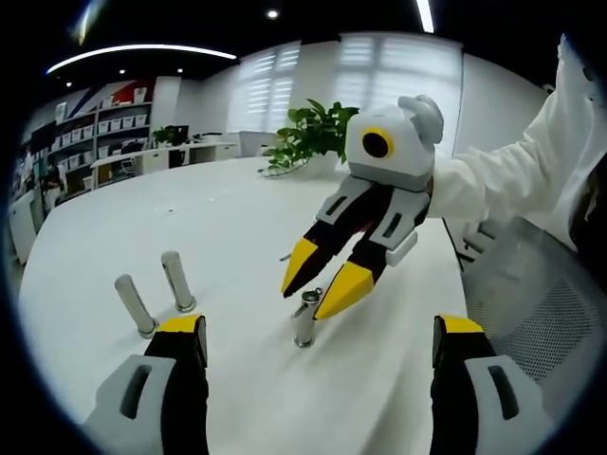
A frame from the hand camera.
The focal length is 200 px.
> how far away is the spot at pixel column 397, row 378 from the camera in this shot
The depth is 0.137 m.
> delta depth the spot at pixel column 282, row 173 vs the spot at pixel column 425, row 280?
by 0.525 m
> Can you tell how far the spot at pixel column 247, row 74 is from the camera?
That's 2.878 m.
> Guess how far the spot at pixel column 411, row 356 is from the lens.
Somewhere near 0.159 m.
> I'd like the distance from the camera to the spot at pixel column 228, row 287.
It's 0.215 m away.
> How far apart are the spot at pixel column 397, row 378 and the spot at pixel column 282, row 173 in real space, point to point?
My estimate is 0.800 m.
> depth from camera for the spot at pixel column 384, row 281
The depth is 0.273 m.
> Estimate the real-world distance between the spot at pixel column 384, row 281 and the spot at pixel column 425, row 280.
~0.078 m
